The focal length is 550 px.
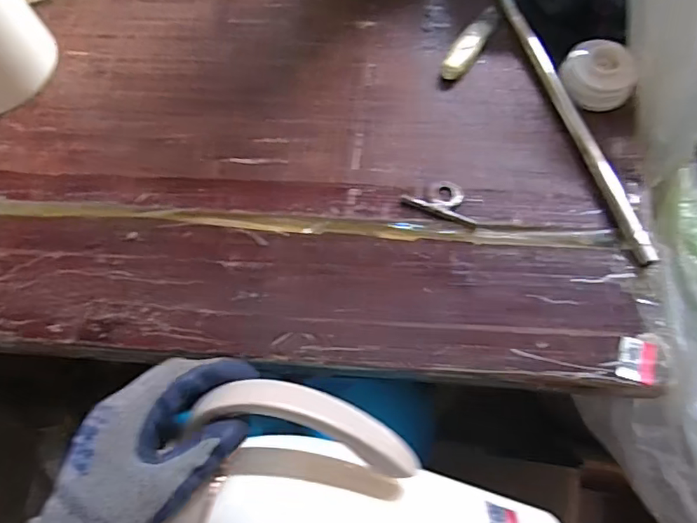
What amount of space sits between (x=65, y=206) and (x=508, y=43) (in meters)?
0.47

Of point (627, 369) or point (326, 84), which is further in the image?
point (326, 84)

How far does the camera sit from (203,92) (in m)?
0.56

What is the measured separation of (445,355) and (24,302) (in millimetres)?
360

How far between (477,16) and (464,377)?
0.39 m

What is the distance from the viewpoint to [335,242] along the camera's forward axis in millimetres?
490

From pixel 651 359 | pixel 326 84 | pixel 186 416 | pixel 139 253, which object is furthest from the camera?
pixel 326 84

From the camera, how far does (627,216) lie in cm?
47.6

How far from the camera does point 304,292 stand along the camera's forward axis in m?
0.47

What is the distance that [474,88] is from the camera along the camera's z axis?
1.777 ft

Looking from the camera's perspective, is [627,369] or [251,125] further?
[251,125]

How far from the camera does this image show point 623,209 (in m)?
0.48

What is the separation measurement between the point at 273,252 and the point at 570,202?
0.896ft

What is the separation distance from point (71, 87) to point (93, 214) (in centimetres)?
15.6

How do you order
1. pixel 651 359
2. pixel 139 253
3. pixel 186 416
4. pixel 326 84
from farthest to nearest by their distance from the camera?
pixel 326 84, pixel 139 253, pixel 651 359, pixel 186 416

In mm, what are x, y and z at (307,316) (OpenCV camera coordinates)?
(-34, 46, 465)

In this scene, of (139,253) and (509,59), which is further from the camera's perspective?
(509,59)

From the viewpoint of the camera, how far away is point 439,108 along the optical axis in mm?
537

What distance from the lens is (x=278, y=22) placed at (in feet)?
1.92

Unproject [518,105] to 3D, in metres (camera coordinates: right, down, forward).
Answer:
(0.166, -0.152, 0.527)

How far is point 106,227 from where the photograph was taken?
19.64 inches

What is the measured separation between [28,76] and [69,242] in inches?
7.49

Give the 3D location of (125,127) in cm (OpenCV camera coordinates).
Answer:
(-21.8, -13.2, 54.0)
